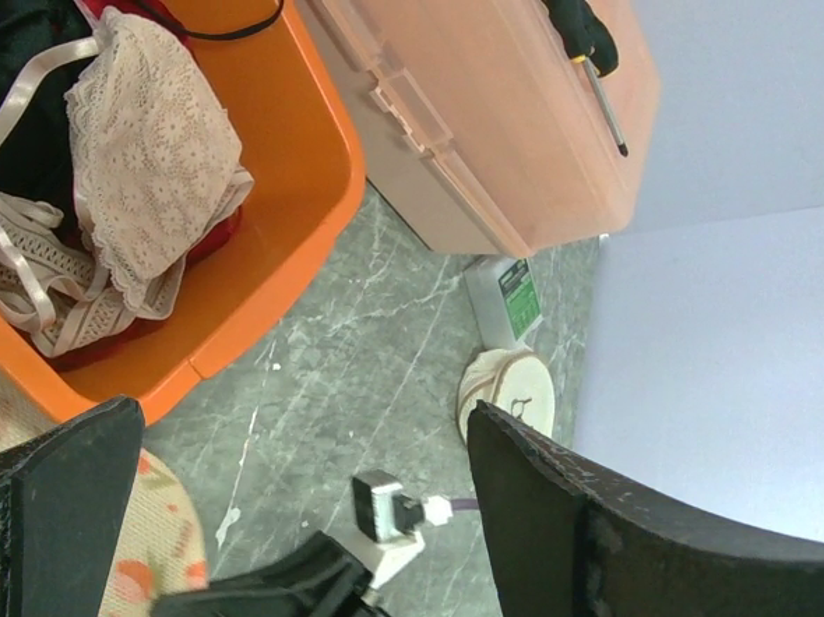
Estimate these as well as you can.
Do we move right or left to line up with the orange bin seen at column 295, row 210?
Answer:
The orange bin seen at column 295, row 210? left.
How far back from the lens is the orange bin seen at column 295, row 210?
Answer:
17.1 inches.
